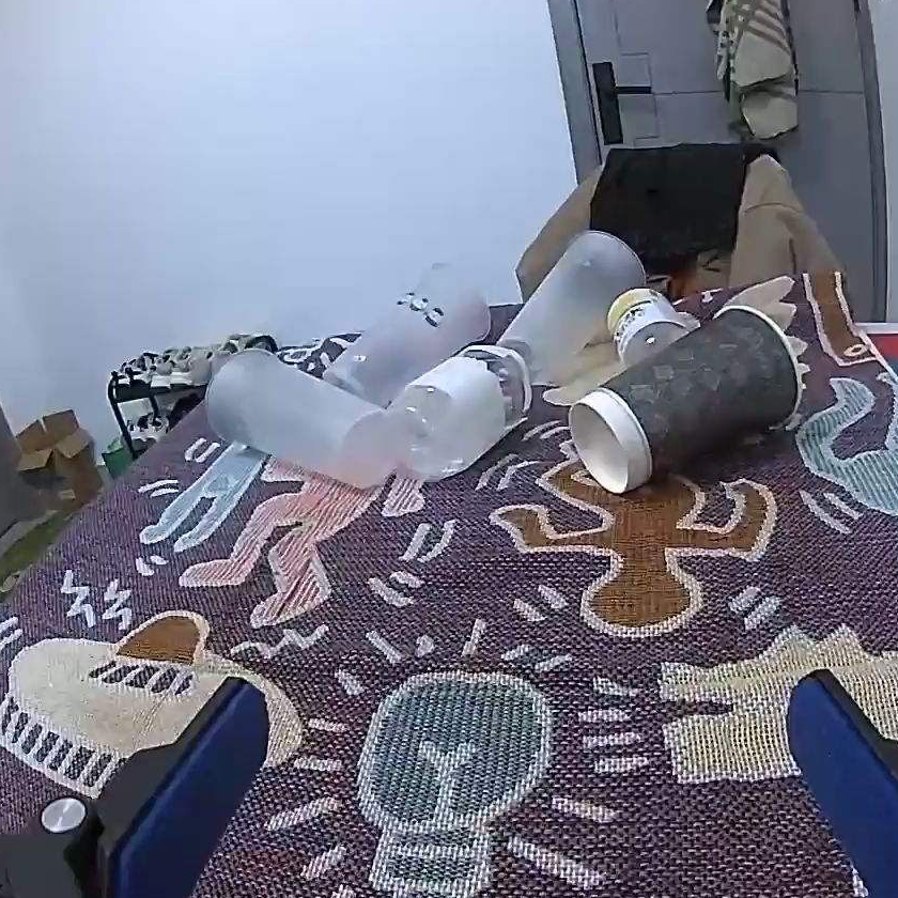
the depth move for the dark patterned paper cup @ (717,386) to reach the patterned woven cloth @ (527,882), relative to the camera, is closer
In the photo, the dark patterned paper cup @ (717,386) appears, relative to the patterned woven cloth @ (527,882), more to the right.
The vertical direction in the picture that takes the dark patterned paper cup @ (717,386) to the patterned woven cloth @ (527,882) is down.
